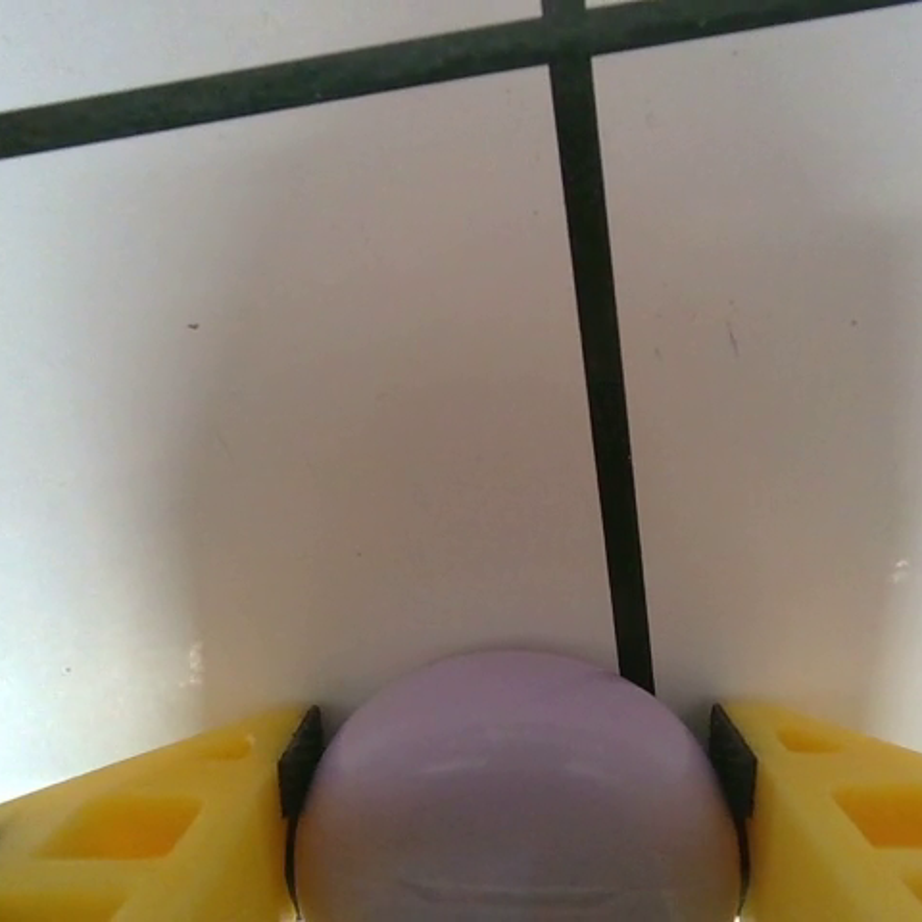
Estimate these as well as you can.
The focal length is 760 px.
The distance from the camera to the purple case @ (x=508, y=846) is three inches.
